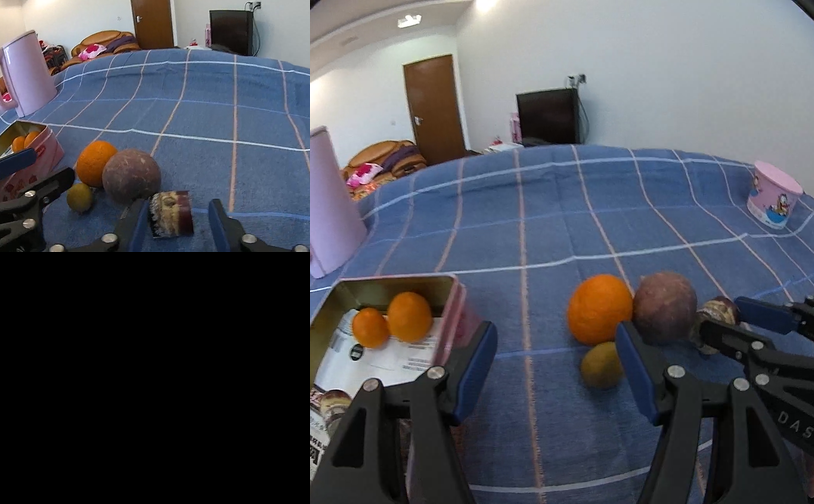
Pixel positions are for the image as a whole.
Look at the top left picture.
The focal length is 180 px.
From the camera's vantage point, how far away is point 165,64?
0.34m

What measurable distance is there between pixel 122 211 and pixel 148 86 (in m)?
0.24

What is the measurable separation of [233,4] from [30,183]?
2100mm

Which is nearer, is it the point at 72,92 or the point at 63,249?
the point at 63,249

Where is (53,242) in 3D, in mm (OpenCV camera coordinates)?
(-98, 100, 121)

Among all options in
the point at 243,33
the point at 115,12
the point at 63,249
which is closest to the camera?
the point at 63,249

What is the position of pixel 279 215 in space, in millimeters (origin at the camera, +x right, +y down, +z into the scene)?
(100, 69, 107)

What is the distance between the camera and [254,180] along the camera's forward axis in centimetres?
14.3

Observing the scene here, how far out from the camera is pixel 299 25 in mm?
764

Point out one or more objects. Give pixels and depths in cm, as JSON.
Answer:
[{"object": "purple rind", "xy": [131, 175], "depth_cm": 12.3}]

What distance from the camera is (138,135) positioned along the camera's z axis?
0.755 ft

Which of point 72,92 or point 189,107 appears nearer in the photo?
point 189,107

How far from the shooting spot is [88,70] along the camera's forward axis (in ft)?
1.38

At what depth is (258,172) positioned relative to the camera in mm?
150

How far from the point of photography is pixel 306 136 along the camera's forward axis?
0.584 ft

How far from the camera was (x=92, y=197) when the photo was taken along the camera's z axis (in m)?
0.15

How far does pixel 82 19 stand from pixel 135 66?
13.576 feet

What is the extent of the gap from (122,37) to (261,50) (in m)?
2.71
